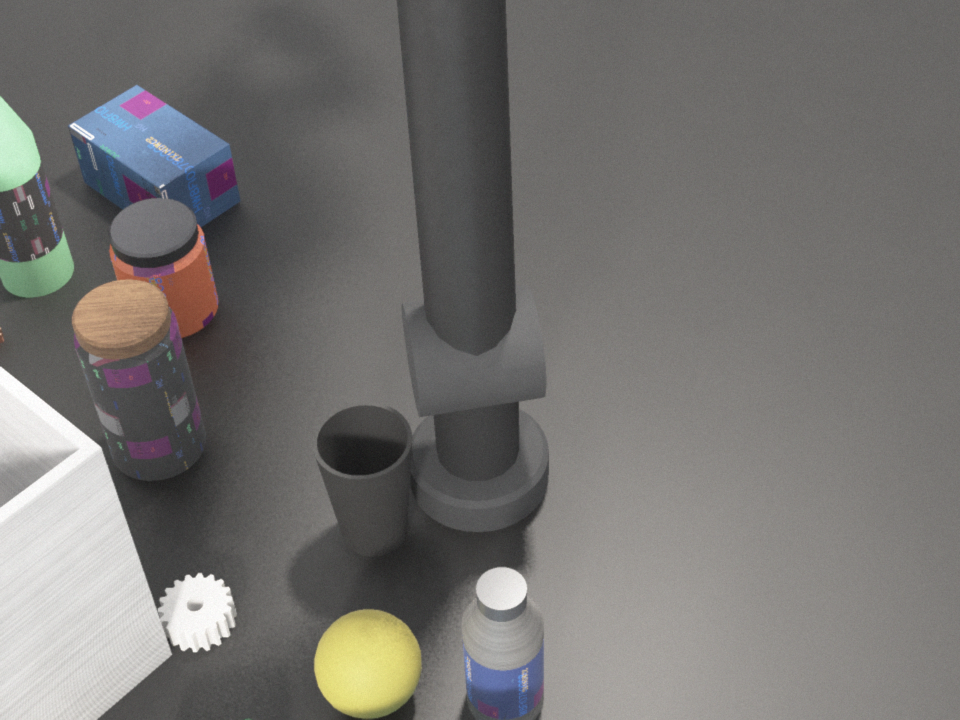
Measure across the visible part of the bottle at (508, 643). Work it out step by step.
Actual size ≈ 4.8 cm
Edge pixels: (463, 643), (543, 643)
Size in pixels = 543 − 463 = 80 px
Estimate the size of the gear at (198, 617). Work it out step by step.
Actual size ≈ 5.3 cm
Edge pixels: (185, 577), (209, 649)
Size in pixels = √((209 − 185)² + (649 − 577)²) = 76 px
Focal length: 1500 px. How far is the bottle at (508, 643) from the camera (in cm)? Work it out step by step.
Depth = focal length × actual size ÷ size in pixels = 1500 × 4.8 ÷ 80 = 90.0 cm
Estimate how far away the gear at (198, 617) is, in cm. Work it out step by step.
Depth = focal length × actual size ÷ size in pixels = 1500 × 5.3 ÷ 76 = 104.6 cm
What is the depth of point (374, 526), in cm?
102.5
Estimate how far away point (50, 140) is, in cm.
138.4
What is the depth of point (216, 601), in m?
1.01
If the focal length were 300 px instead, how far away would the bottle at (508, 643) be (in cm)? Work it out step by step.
Depth = focal length × actual size ÷ size in pixels = 300 × 4.8 ÷ 80 = 18.0 cm
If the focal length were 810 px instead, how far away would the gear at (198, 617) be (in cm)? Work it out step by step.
Depth = focal length × actual size ÷ size in pixels = 810 × 5.3 ÷ 76 = 56.5 cm
